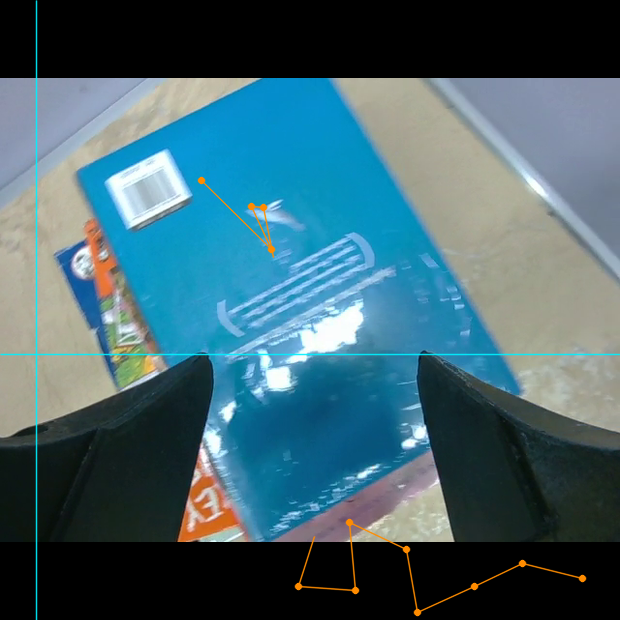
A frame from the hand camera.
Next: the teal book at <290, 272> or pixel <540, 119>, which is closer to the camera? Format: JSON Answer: {"answer": "teal book at <290, 272>"}
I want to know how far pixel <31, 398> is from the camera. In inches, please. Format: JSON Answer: {"answer_in": 11.8}
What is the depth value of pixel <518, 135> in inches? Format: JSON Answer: {"answer_in": 11.6}
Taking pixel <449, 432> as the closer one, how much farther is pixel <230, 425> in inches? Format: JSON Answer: {"answer_in": 2.6}
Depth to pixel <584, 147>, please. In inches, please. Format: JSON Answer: {"answer_in": 10.3}
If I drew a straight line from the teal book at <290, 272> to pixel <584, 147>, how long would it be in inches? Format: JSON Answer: {"answer_in": 9.2}
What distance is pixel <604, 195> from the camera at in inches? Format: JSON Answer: {"answer_in": 10.7}
